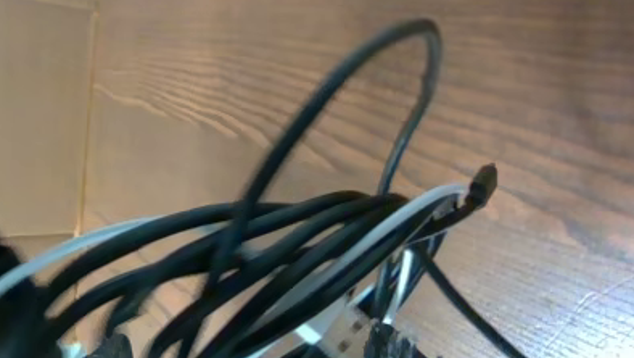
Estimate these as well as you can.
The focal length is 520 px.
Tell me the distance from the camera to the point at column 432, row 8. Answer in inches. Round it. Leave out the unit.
13
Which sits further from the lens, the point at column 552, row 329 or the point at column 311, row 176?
point at column 311, row 176
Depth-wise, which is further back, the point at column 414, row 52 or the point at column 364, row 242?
point at column 414, row 52
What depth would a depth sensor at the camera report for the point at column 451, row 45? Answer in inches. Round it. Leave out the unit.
13
